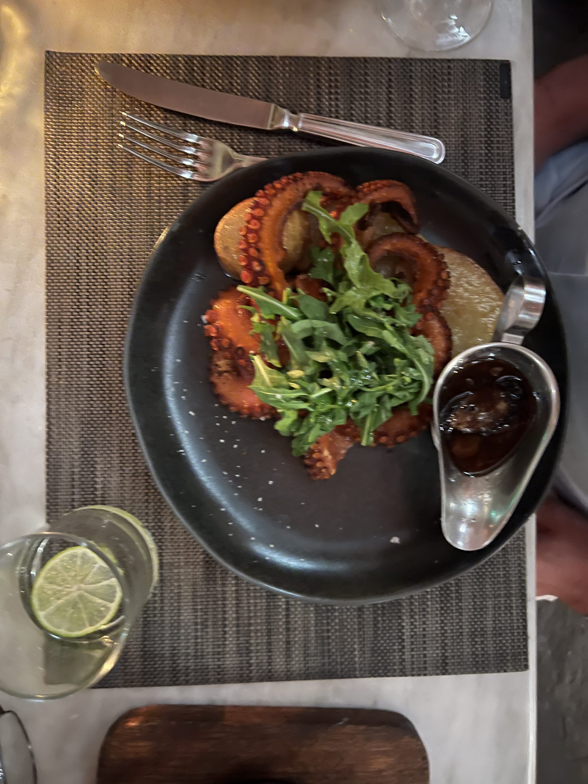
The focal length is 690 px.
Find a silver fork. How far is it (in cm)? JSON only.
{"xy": [190, 154], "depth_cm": 46.4}
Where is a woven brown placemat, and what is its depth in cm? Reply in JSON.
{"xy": [92, 349], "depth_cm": 47.3}
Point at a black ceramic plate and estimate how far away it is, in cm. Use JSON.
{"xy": [257, 461], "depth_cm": 46.3}
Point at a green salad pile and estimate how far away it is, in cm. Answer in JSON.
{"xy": [339, 342], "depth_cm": 42.0}
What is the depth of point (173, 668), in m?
0.476
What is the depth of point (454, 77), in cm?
47.5
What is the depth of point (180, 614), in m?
0.477
